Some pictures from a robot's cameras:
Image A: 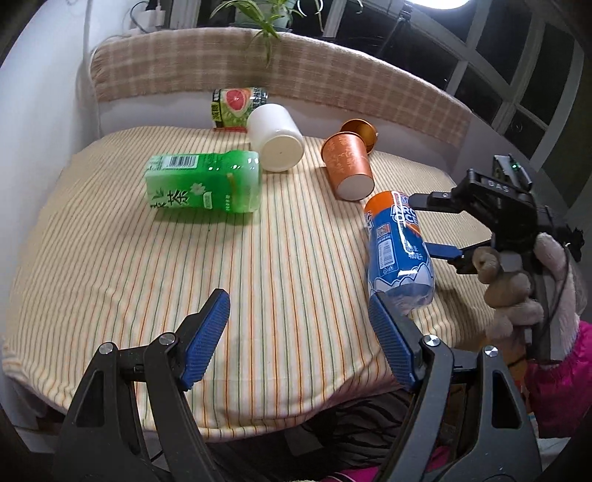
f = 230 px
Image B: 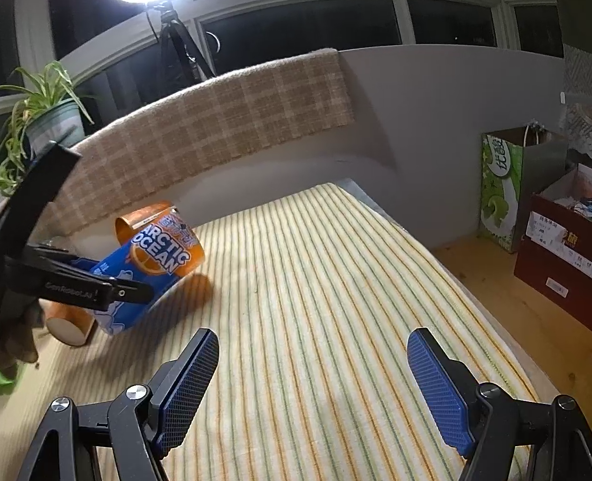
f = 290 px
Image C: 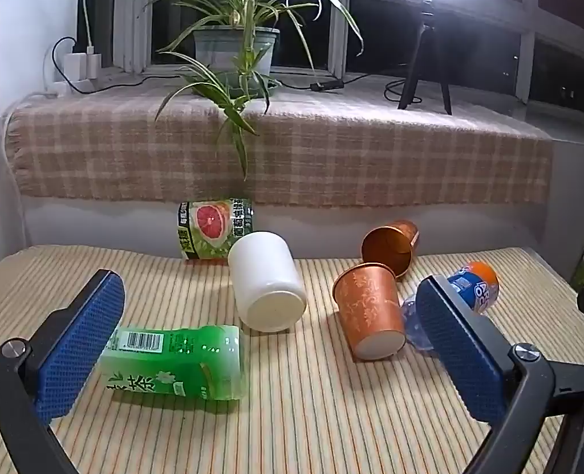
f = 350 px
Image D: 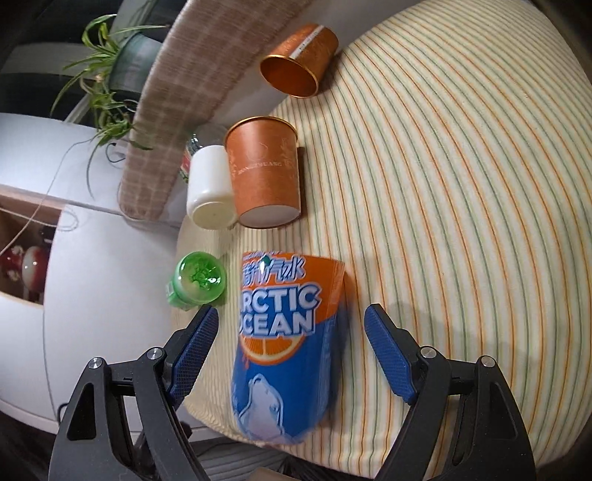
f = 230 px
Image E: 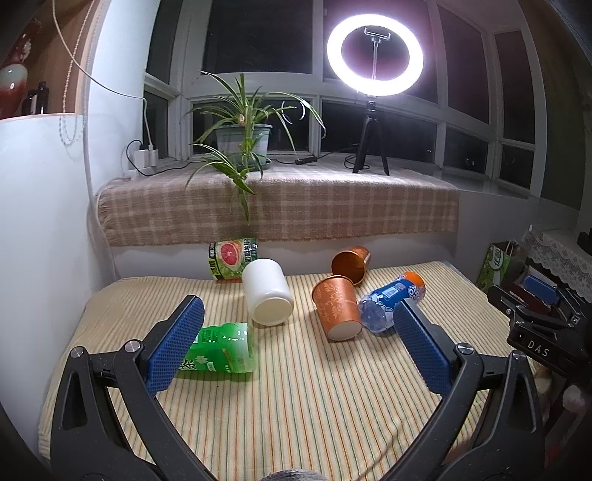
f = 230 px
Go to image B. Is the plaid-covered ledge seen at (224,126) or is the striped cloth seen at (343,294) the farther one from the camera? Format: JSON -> {"answer": "plaid-covered ledge"}
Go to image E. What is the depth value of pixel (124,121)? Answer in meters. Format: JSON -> {"answer_m": 0.454}
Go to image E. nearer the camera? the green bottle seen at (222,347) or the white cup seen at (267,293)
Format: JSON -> {"answer": "green bottle"}
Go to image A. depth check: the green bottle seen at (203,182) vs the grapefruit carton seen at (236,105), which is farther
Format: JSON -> {"answer": "grapefruit carton"}
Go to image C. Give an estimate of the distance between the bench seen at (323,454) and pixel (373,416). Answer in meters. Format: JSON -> {"answer_m": 0.059}
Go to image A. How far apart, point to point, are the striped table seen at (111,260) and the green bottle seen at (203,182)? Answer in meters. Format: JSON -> {"answer_m": 0.124}
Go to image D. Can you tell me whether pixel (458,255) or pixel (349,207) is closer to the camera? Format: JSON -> {"answer": "pixel (458,255)"}
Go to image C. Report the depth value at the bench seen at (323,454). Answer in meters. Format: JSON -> {"answer_m": 0.241}
